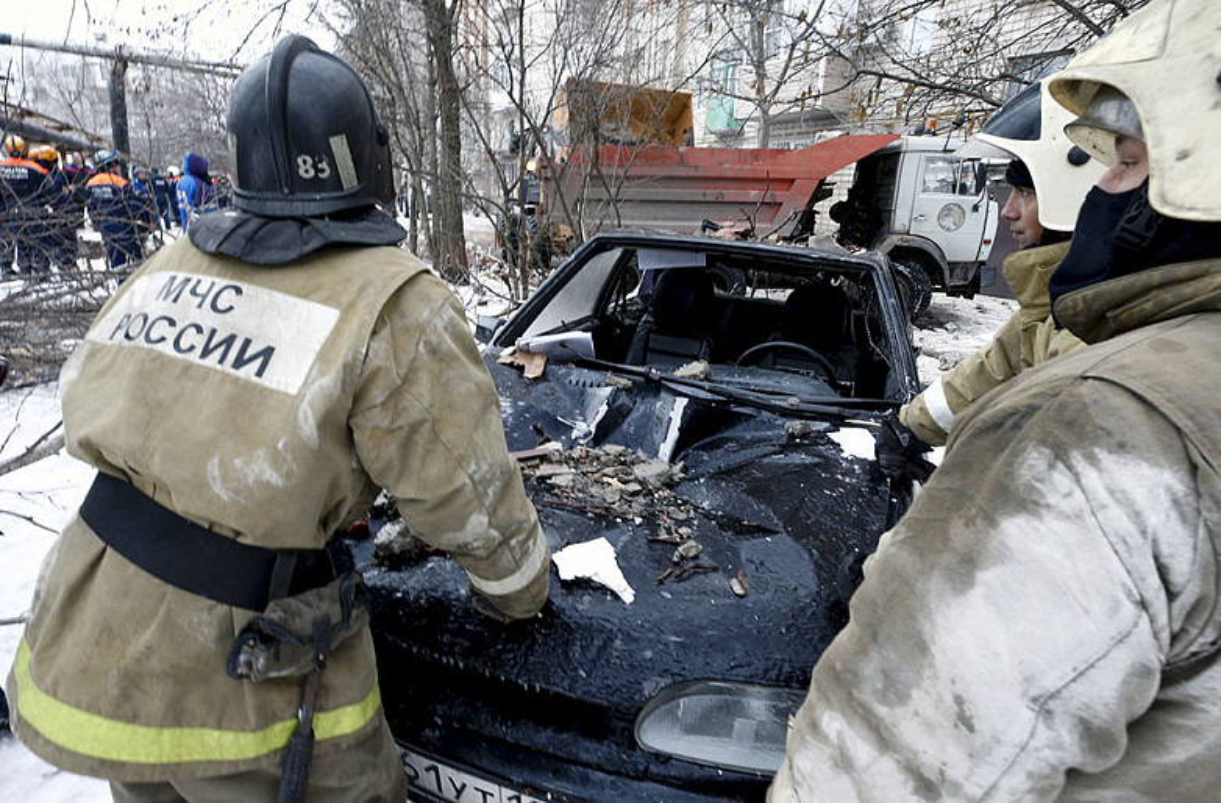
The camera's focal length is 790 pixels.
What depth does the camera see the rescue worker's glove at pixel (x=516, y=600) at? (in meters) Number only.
1.314
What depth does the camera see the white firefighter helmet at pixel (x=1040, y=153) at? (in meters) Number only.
1.555
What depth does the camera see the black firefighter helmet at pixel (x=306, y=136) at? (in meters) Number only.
1.171
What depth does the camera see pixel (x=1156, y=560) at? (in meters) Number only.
0.735
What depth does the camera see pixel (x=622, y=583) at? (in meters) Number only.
1.535
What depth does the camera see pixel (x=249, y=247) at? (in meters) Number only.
1.147
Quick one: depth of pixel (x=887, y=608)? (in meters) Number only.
0.844
